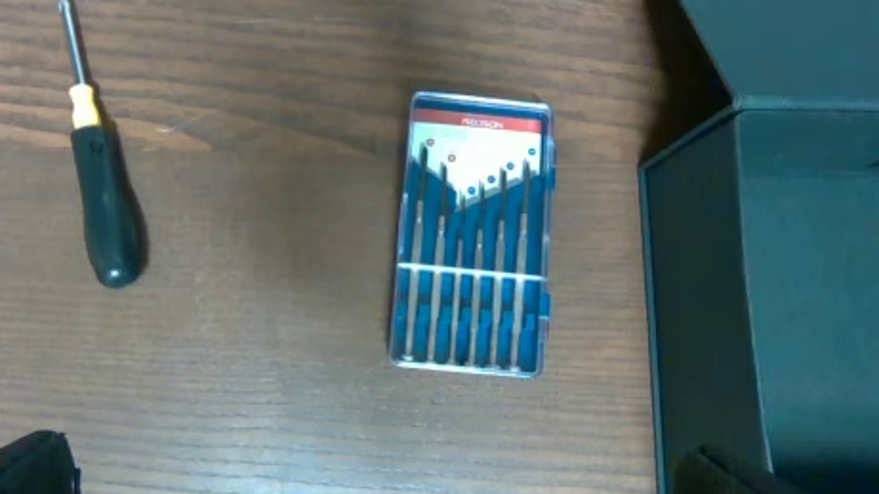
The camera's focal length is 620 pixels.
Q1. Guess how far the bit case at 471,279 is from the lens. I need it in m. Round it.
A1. 0.29 m

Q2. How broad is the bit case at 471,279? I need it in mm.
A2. 71 mm

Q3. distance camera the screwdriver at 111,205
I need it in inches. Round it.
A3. 11 in

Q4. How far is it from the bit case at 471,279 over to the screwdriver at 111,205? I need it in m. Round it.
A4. 0.17 m

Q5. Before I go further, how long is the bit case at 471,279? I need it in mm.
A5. 134 mm

